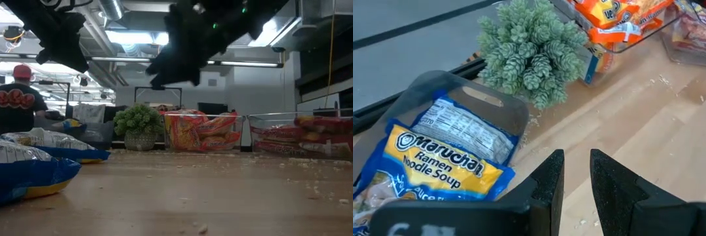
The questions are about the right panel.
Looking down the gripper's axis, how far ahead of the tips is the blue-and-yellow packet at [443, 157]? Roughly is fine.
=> That'd be 10 cm.
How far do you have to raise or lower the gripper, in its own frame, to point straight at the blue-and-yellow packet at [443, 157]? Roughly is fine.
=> 6 cm down in the wrist view.
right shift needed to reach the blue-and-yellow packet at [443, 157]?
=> No.
